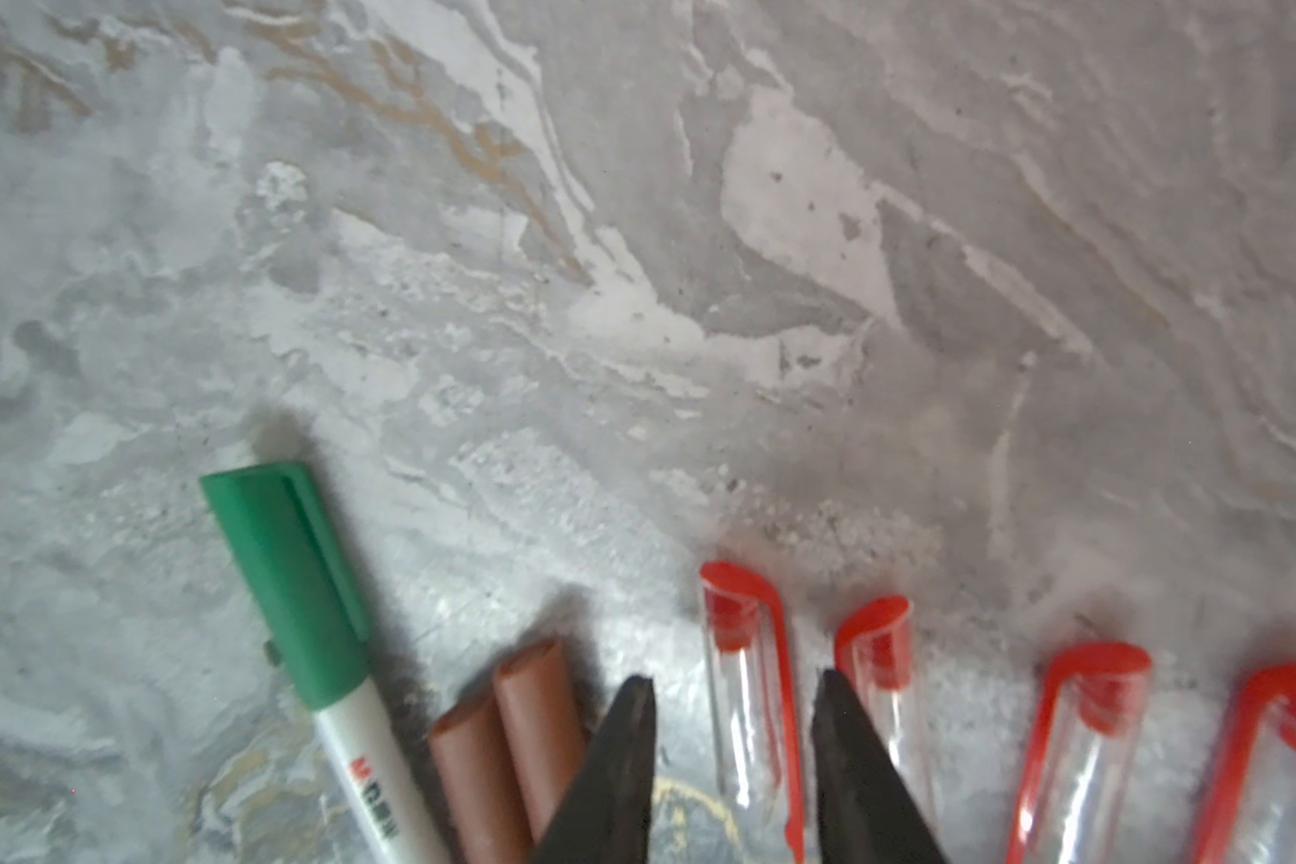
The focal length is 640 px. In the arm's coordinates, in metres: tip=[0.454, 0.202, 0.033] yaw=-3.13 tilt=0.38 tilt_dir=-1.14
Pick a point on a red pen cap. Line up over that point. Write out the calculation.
Red pen cap: at (746, 735)
Spot straight below the gripper: (736, 657)
Offset right in the image ≈ 0.002 m
Offset up in the image ≈ -0.015 m
Image right, in the arm's axes = (cos(yaw), sin(yaw)) = (cos(-3.13), sin(-3.13)) = (-1.000, -0.012)
Image up, in the arm's axes = (-sin(yaw), cos(yaw)) = (0.012, -1.000)
Move = offset right * image right + offset up * image up = 0.002 * (-1.000, -0.012) + (-0.015) * (0.012, -1.000) = (-0.002, 0.015) m
New position = tip + move = (0.454, 0.202) + (-0.002, 0.015) = (0.452, 0.217) m
Length of the move = sqrt((-0.002)^2 + 0.015^2) = 0.015 m
Already lined up (within 0.02 m)? 0.015 < 0.02, so yes
